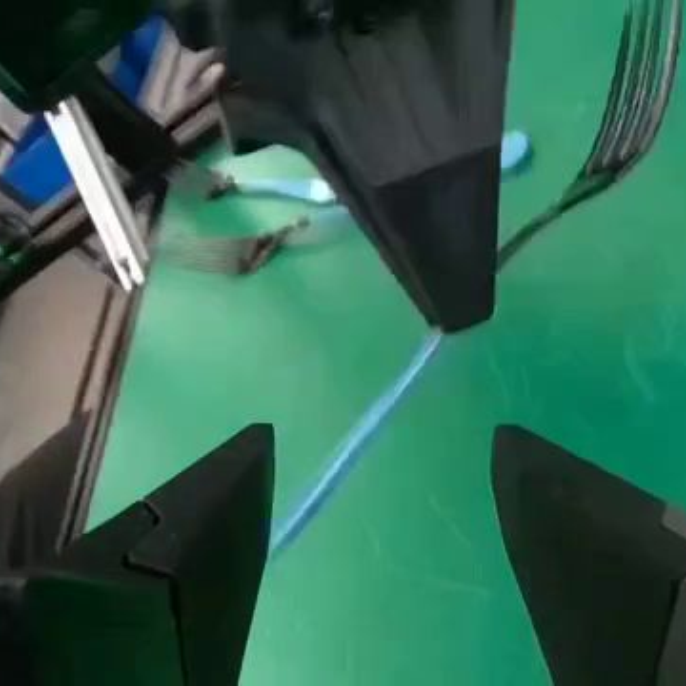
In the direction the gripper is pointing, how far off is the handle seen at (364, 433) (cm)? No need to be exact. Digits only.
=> 10
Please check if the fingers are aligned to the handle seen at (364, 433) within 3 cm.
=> no
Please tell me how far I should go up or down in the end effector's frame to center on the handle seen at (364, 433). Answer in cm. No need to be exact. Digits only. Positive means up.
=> -5
